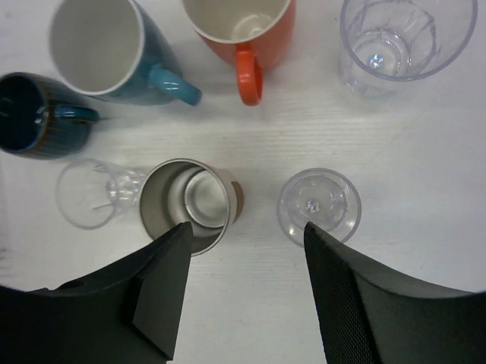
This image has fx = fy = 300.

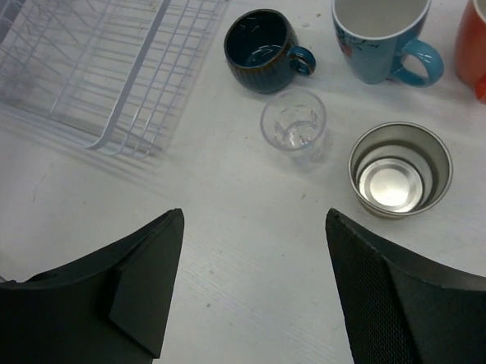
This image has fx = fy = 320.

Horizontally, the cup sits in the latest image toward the right.
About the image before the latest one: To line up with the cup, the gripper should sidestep left.
